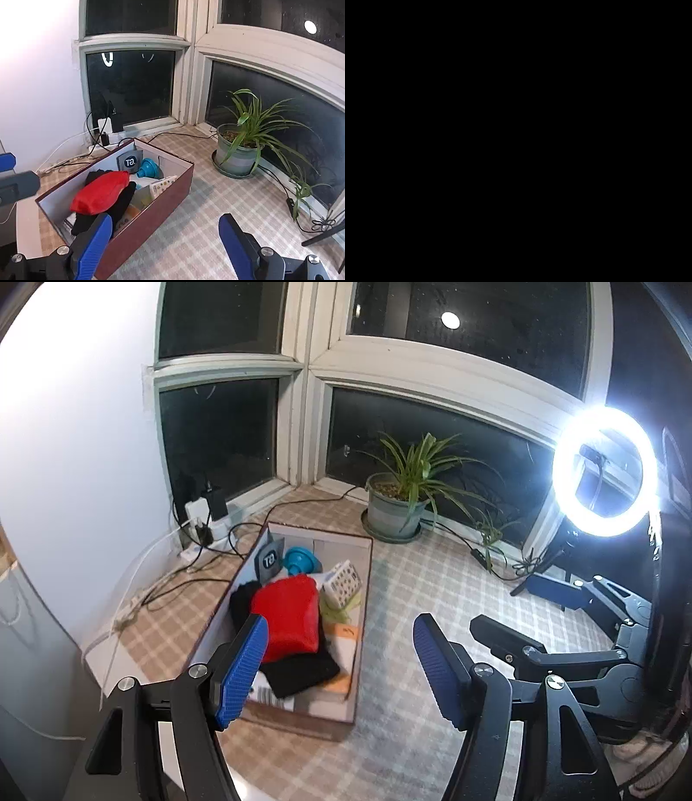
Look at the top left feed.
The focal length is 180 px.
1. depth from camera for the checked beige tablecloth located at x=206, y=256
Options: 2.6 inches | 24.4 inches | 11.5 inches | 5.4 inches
11.5 inches
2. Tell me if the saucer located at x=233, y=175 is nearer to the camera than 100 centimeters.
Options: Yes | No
Yes
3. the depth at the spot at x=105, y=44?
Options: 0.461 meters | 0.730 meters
0.461 meters
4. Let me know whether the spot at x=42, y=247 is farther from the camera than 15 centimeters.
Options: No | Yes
Yes
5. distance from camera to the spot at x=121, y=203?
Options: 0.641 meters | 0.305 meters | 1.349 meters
0.305 meters
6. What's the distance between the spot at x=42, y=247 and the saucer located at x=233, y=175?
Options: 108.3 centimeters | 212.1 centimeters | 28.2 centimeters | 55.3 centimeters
55.3 centimeters
